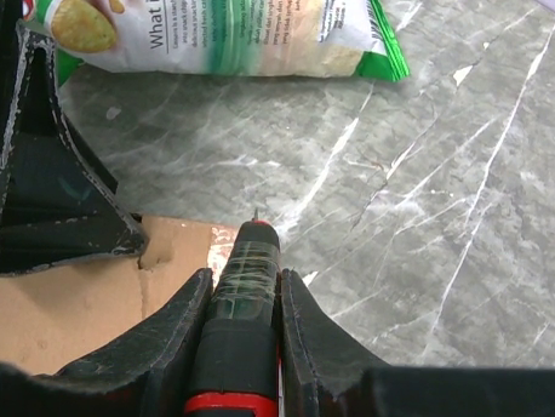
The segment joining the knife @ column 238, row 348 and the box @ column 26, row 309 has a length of 7.1 inches.
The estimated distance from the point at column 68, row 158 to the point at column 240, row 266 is 4.1 inches.
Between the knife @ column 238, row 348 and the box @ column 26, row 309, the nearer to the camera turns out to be the knife.
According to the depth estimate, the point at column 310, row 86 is 13.7 inches from the camera.
